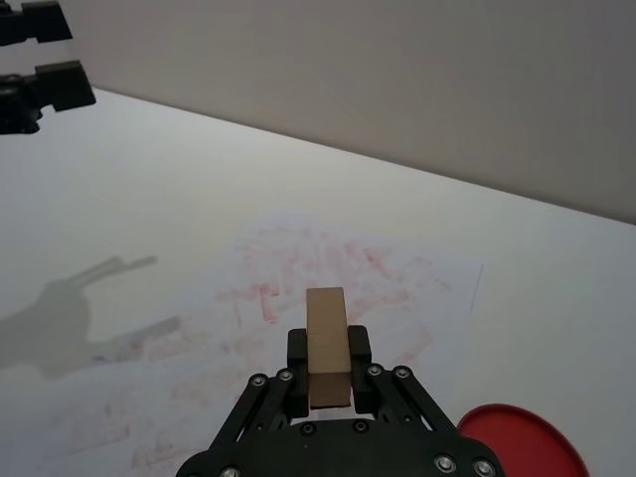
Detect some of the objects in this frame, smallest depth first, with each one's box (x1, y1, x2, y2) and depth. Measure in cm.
red plate: [458, 404, 589, 477]; 20.3 cm
white paper sheet: [0, 214, 482, 477]; 21.2 cm

